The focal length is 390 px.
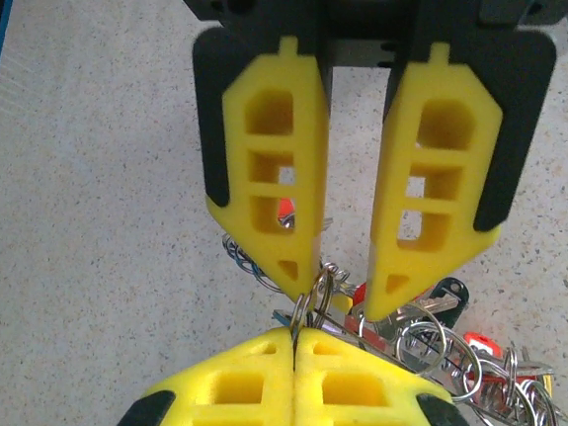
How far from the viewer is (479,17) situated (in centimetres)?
6.7

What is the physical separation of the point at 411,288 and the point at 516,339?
20.4 centimetres

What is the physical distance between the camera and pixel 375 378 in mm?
68

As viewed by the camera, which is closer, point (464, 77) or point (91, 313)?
point (464, 77)

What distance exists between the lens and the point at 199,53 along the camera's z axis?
0.079 m

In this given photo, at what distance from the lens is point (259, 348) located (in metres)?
0.079

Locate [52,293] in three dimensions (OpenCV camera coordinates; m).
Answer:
(-0.252, 0.087, 0.420)

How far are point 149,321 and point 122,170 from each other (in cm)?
16.8

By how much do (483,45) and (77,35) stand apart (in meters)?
0.588

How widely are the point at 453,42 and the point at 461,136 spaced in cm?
1.9

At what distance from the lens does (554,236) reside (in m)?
0.247

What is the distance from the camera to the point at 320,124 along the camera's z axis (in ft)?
0.289

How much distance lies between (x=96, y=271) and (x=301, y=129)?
38.7 cm

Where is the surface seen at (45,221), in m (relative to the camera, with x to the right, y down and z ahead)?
(-0.280, 0.010, 0.453)

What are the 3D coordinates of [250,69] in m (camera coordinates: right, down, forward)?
(-0.007, -0.029, 0.078)

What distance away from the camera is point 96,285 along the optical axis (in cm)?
39.8

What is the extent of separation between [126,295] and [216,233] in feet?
0.375

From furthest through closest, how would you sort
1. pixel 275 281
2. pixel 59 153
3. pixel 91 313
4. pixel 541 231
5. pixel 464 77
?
pixel 59 153
pixel 91 313
pixel 541 231
pixel 275 281
pixel 464 77

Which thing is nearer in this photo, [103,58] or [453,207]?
[453,207]

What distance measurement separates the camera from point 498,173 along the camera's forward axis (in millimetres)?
76

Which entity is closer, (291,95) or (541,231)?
(291,95)

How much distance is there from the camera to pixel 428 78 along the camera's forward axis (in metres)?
0.072

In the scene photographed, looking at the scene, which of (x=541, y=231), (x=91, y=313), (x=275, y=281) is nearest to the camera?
(x=275, y=281)
